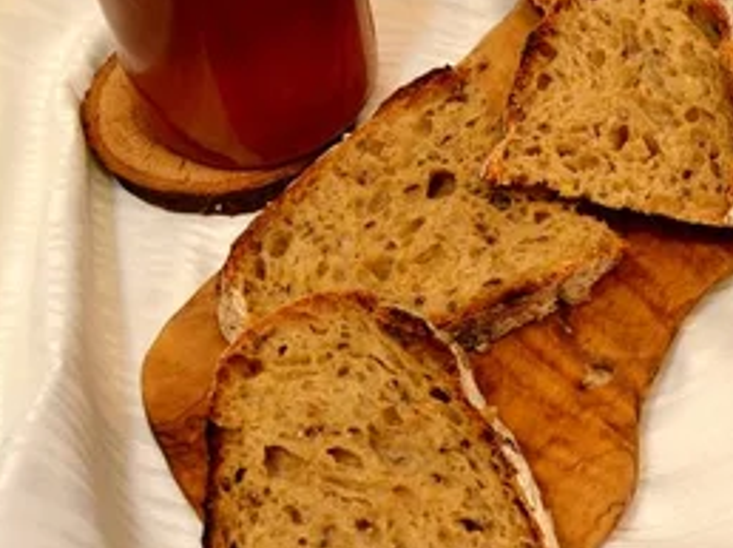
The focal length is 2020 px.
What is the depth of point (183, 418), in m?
0.511
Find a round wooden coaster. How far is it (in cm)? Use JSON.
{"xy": [160, 163], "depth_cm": 56.8}
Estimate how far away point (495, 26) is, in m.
0.616
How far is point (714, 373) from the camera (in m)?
0.534
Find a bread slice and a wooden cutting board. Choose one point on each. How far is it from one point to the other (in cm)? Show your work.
Bread slice: pixel (419, 225), depth ≈ 53.8 cm
Wooden cutting board: pixel (527, 384), depth ≈ 52.2 cm
Difference in the image plane ≈ 5.1 cm
Depth difference = 53.8 - 52.2 = 1.6 cm
Total distance = sqrt(difference in the image plane^2 + depth difference^2) = sqrt(5.1^2 + 1.6^2) = 5.3 cm
